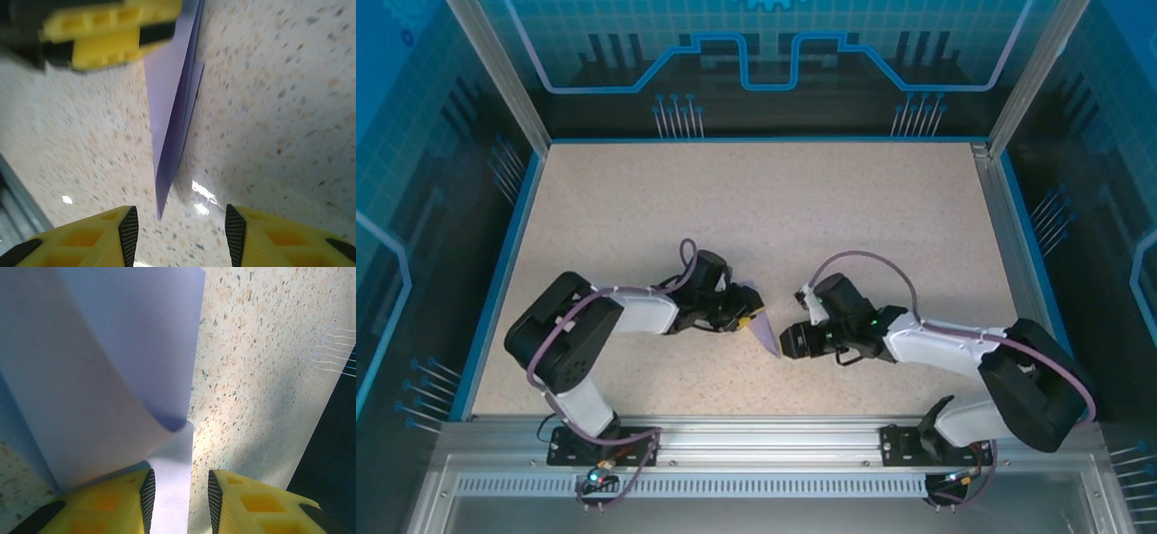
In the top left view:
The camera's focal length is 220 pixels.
- Does the paper at (x=172, y=111) lie closer than 10 centimeters to the tips of the claw?
- Yes
